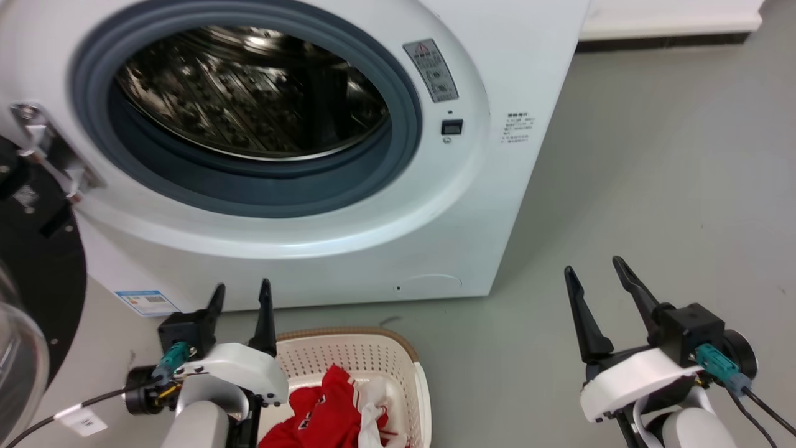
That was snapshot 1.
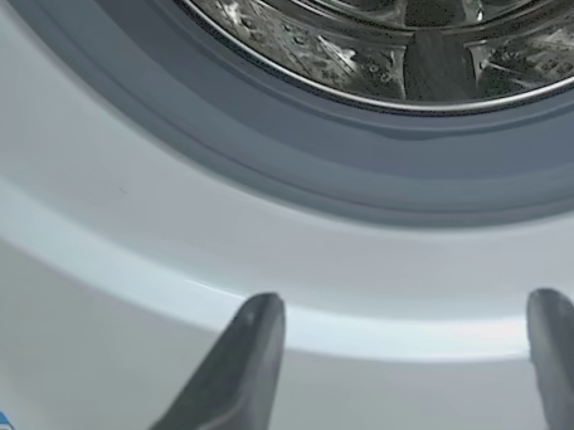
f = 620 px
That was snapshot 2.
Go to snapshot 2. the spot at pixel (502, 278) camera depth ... 30.3 centimetres
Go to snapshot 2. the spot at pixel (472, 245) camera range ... 29.3 centimetres
